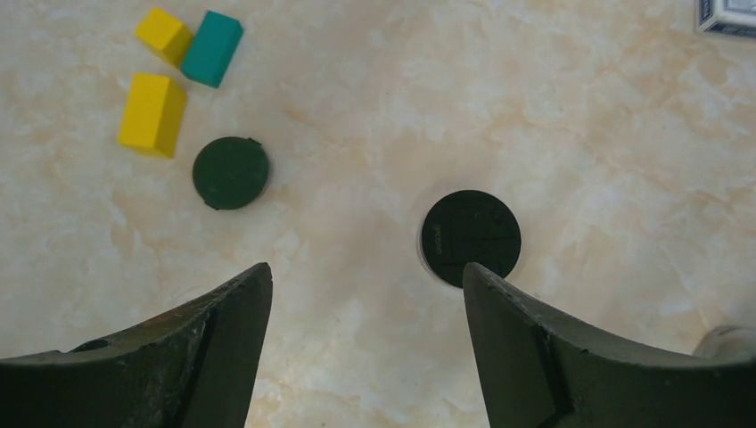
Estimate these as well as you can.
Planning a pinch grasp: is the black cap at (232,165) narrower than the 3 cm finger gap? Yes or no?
no
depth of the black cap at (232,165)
0.262 m
